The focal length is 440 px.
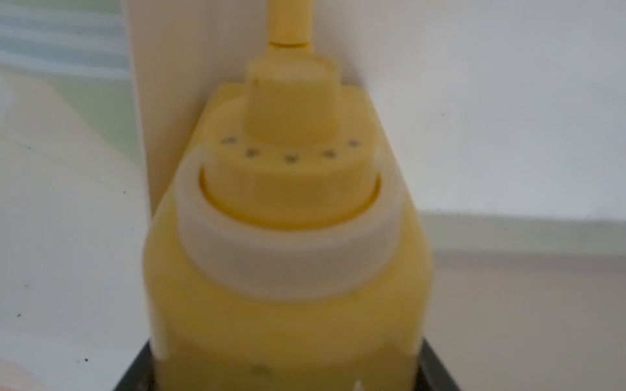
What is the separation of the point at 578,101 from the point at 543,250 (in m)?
0.053

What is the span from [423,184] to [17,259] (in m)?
0.146

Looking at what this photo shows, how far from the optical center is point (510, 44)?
0.119m

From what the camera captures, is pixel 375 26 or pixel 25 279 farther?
pixel 25 279

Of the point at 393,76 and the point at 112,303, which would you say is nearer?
the point at 393,76

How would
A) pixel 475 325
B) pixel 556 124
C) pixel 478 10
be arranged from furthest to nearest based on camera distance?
pixel 475 325 → pixel 556 124 → pixel 478 10

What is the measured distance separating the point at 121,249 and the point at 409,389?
4.45 inches

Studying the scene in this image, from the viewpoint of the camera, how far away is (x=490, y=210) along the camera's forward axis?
0.151m

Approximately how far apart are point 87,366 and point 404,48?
0.569ft

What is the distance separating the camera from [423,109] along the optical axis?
12.9cm

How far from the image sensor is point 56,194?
14.5 cm

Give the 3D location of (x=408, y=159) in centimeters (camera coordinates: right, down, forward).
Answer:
(2.9, -1.1, 13.8)

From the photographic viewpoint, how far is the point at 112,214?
150mm

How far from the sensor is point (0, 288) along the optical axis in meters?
0.167

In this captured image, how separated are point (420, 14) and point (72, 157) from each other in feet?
0.376

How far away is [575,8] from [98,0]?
13.0 cm

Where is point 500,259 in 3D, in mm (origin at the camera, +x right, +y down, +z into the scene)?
(64, 19, 162)

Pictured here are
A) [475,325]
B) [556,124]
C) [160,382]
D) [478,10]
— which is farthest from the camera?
[475,325]

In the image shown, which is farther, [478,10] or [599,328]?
[599,328]

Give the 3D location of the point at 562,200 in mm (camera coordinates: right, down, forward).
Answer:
(81, 0, 149)

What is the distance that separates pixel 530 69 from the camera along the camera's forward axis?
0.124 metres

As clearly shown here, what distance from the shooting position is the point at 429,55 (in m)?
0.120

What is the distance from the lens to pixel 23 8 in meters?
0.111
